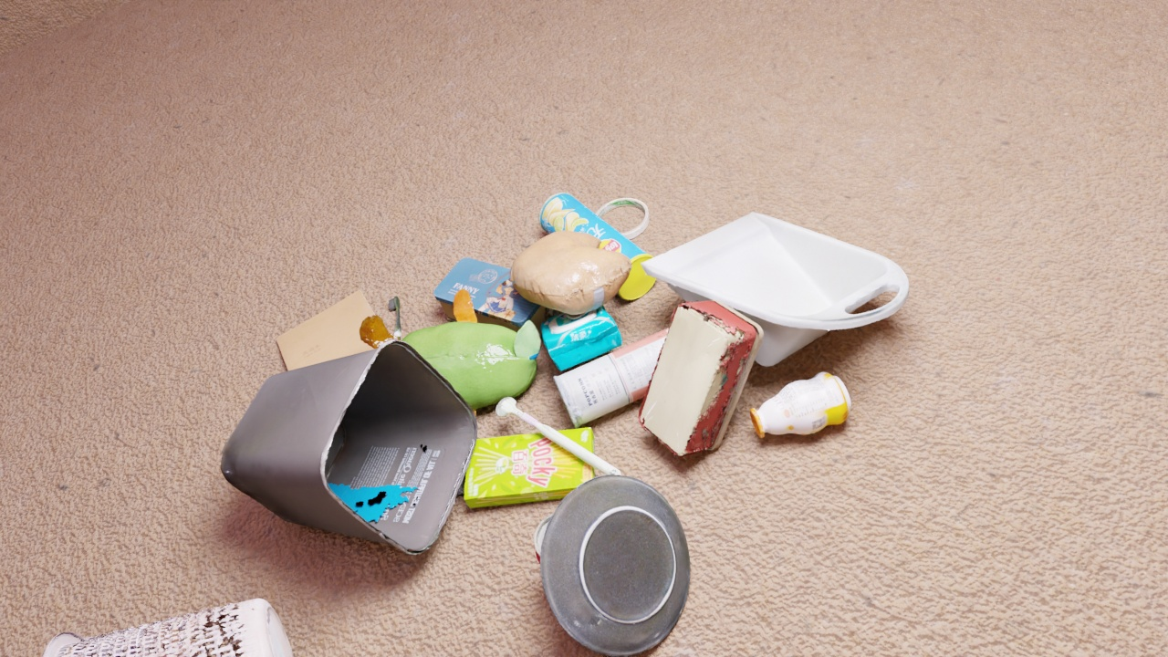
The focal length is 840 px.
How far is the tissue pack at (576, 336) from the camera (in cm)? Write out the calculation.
Endpoints: (545, 349), (614, 319)
Actual span ≈ 9.8 cm
Span in the image = sqrt((614 - 545)^2 + (349 - 319)^2) = 75 px
Depth = focal length * actual span / span in the image = 840 * 9.8 / 75 = 109.8 cm
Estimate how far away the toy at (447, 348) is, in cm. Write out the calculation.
Endpoints: (376, 315), (511, 397)
Actual span ≈ 20.8 cm
Span in the image = sqrt((511 - 376)^2 + (397 - 315)^2) = 158 px
Depth = focal length * actual span / span in the image = 840 * 20.8 / 158 = 110.6 cm
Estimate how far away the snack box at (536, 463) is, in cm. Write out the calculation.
Endpoints: (463, 488), (594, 473)
Actual span ≈ 16.0 cm
Span in the image = sqrt((594 - 463)^2 + (488 - 473)^2) = 132 px
Depth = focal length * actual span / span in the image = 840 * 16.0 / 132 = 101.8 cm
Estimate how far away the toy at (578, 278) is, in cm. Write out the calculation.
Endpoints: (511, 269), (630, 269)
Actual span ≈ 16.0 cm
Span in the image = 630 - 511 = 119 px
Depth = focal length * actual span / span in the image = 840 * 16.0 / 119 = 112.9 cm
